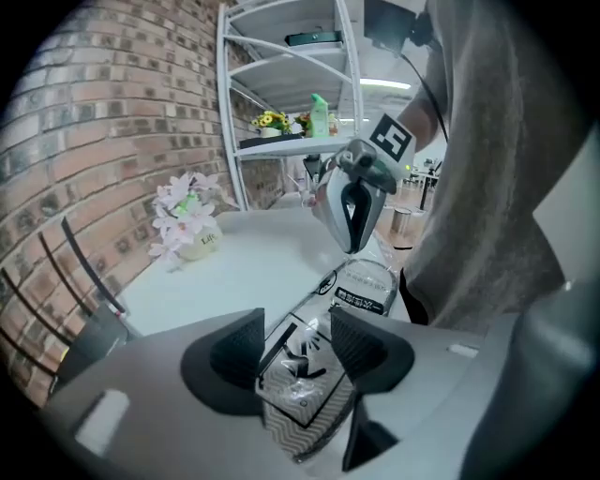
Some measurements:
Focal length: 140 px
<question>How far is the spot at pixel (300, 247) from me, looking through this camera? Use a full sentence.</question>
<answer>The depth of the spot at pixel (300, 247) is 12.9in.</answer>
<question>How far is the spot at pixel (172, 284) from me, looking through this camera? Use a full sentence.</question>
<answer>The depth of the spot at pixel (172, 284) is 9.3in.</answer>
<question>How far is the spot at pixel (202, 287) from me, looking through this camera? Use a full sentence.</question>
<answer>The depth of the spot at pixel (202, 287) is 9.1in.</answer>
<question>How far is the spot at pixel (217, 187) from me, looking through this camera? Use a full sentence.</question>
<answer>The depth of the spot at pixel (217, 187) is 11.3in.</answer>
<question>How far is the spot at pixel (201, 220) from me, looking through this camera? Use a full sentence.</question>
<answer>The depth of the spot at pixel (201, 220) is 9.8in.</answer>
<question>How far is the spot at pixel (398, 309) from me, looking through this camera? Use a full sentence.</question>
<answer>The depth of the spot at pixel (398, 309) is 6.5in.</answer>
